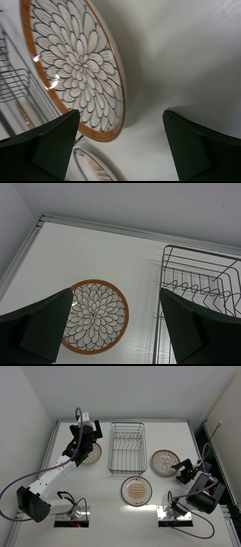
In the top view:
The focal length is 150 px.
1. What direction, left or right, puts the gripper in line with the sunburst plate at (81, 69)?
left
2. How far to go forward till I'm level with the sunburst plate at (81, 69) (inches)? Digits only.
3.3
